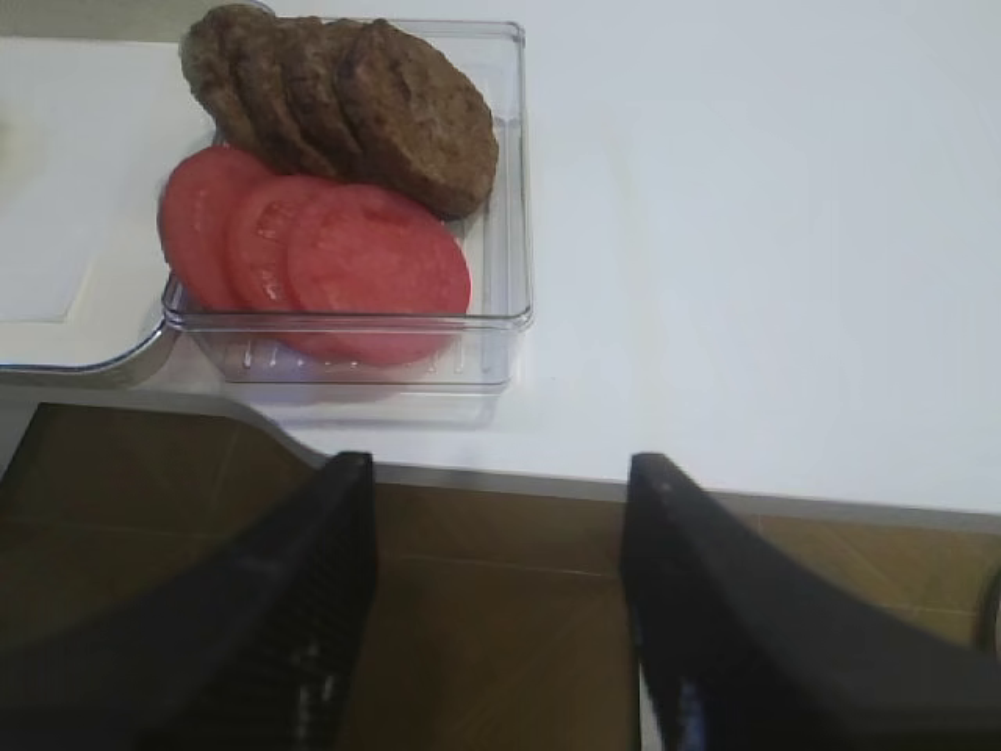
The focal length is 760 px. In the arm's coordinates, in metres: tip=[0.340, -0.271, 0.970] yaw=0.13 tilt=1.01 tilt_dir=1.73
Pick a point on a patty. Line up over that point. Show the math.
Patty: at (423, 124)
Going straight down, the gripper lands at: (517, 709)
Error right in the image ≈ -0.039 m
Error up in the image ≈ 0.235 m
Image right, in the arm's axes = (cos(yaw), sin(yaw)) = (cos(0.13), sin(0.13)) = (0.992, 0.130)
Image up, in the arm's axes = (-sin(yaw), cos(yaw)) = (-0.130, 0.992)
Move = error right × image right + error up × image up = -0.039 × (0.992, 0.130) + 0.235 × (-0.130, 0.992) = (-0.069, 0.228) m
Goal = tip + move = (0.340, -0.271) + (-0.069, 0.228) = (0.271, -0.043) m
Length of the move = √((-0.069)² + 0.228²) = 0.238 m
Lined up before moving (within 0.02 m)? 0.238 ≥ 0.02, so no
